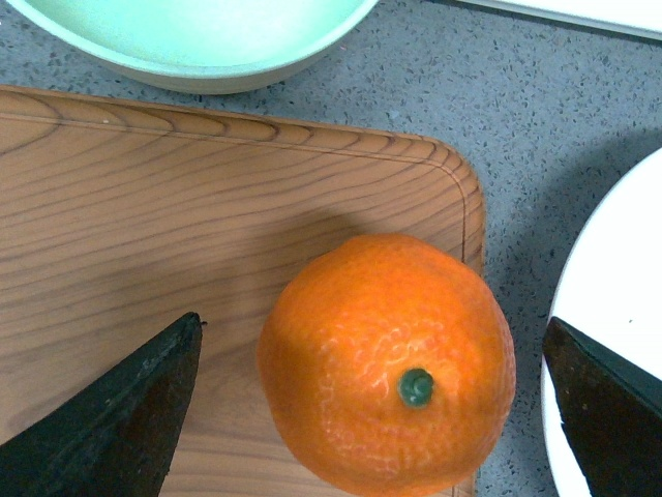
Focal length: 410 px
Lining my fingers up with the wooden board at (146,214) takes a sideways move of 8 cm left.
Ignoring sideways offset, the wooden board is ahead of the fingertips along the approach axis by 6 cm.
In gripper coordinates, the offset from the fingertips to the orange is 0 cm right, 0 cm down and 1 cm back.
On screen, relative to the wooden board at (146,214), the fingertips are lower.
